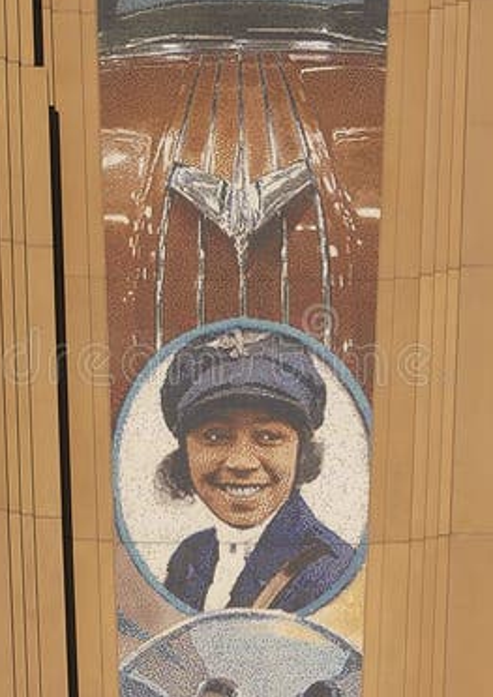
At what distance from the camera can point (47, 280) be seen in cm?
4342

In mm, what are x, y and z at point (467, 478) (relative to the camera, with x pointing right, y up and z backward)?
(3067, -1807, -43243)

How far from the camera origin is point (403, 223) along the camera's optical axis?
147ft

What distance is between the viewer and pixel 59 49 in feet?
149

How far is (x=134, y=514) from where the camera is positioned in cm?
4399

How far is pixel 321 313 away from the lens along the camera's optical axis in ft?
146

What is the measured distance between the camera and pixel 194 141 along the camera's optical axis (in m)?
45.1

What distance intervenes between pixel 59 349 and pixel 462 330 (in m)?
5.73

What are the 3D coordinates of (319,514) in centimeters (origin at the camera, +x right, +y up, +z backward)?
(103, -234, -4398)

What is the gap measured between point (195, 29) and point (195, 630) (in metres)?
8.84

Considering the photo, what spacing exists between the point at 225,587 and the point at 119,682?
2016mm

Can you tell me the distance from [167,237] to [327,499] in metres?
4.45

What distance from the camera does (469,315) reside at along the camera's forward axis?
144ft

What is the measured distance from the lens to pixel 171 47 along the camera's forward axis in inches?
1791

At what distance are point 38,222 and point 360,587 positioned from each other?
682 centimetres

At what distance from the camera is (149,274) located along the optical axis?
44.7 metres

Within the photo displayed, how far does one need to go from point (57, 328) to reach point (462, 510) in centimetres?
630

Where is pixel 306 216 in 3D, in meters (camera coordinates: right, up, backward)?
(0.86, 1.90, -44.88)
